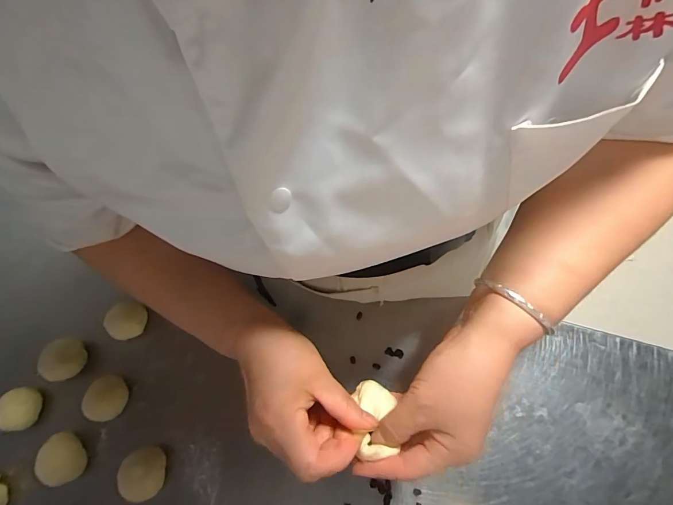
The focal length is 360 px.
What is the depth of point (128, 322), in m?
0.49
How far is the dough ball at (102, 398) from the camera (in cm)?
47.3
